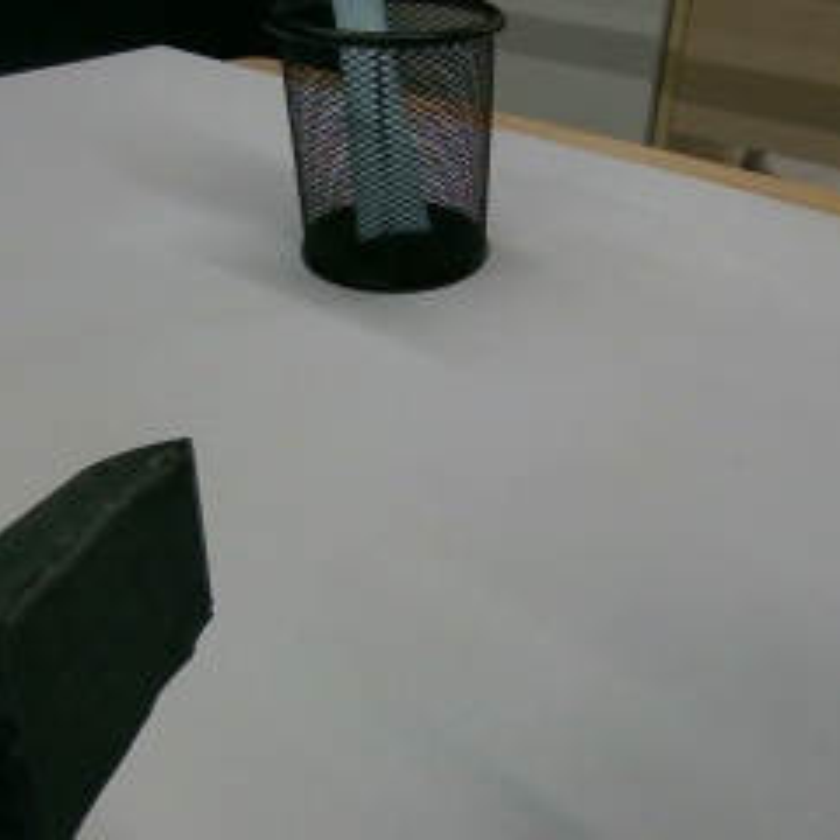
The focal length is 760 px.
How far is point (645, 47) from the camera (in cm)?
139.0
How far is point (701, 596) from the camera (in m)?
0.193
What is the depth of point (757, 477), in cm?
22.9
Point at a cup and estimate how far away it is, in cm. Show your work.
Position in the image: (390, 141)
Opposite edges: (292, 145), (488, 145)
Size in the image = 488 − 292 = 196 px
True size ≈ 7.6 cm
Depth = focal length × true size / size in the image = 760 × 7.6 / 196 = 29.5 cm
